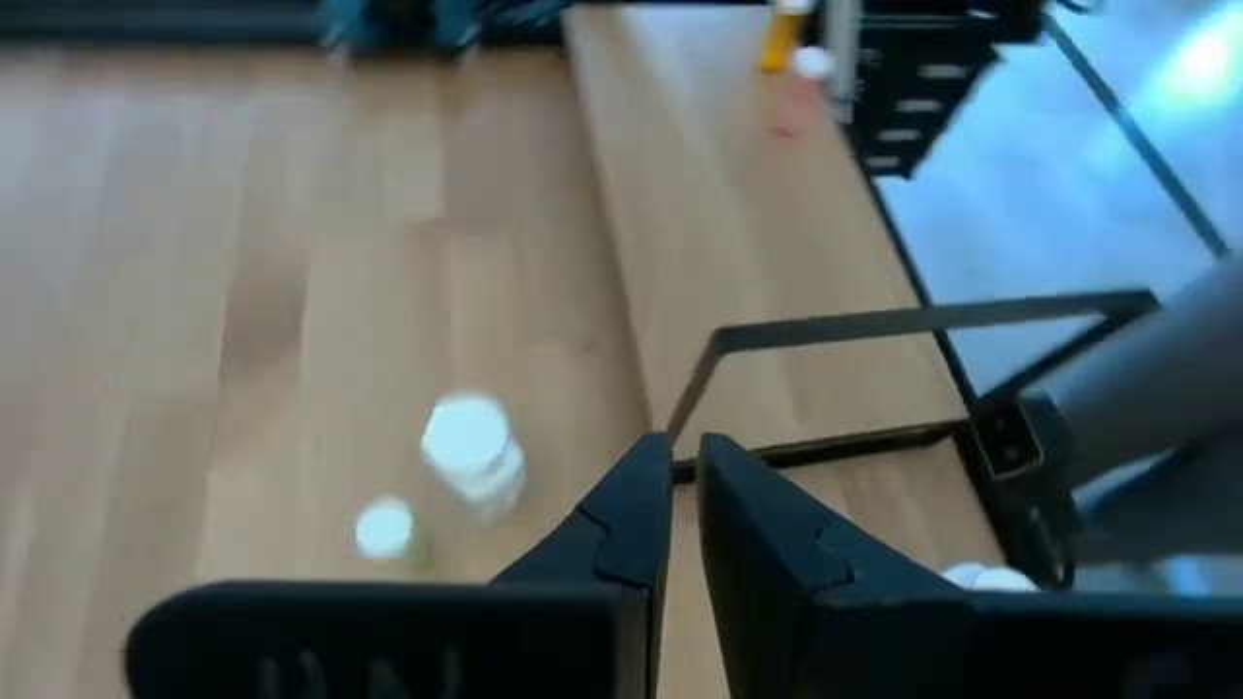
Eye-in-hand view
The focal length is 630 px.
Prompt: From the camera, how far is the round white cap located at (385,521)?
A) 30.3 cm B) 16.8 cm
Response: A

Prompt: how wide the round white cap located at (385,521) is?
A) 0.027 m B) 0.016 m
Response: A

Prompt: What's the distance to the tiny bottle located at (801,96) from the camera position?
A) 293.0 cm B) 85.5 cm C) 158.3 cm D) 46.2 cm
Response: D

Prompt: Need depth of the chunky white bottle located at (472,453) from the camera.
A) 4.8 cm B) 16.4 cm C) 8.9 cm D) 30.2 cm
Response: D

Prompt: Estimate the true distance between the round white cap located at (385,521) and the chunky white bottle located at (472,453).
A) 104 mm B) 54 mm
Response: B

